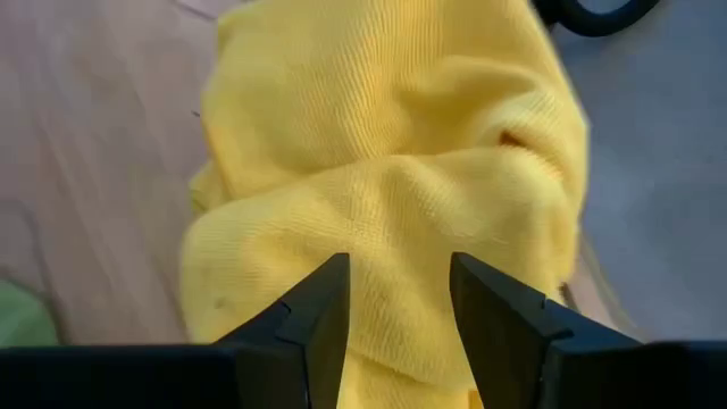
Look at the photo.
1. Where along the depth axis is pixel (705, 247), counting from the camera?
The depth is 1.015 m.
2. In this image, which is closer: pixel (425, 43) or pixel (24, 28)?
The closer one is pixel (425, 43).
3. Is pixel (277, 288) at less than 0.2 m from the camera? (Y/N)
Y
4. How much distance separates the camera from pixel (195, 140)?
It's 0.244 m away.
